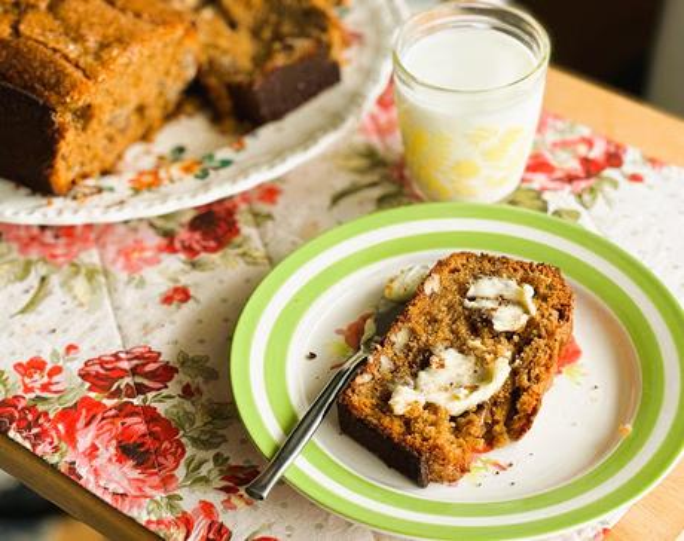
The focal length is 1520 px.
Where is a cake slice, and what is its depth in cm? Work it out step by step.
Location: (460, 366)
Edges: (379, 455), (552, 268)
Span in pixels = √((552 − 379)² + (455 − 268)²) = 255 px
Actual span ≈ 10.0 cm
Distance = focal length × actual span / span in pixels = 1520 × 10.0 / 255 = 59.6 cm
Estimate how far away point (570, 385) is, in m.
0.617
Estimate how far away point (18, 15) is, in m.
0.728
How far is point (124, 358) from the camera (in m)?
0.659
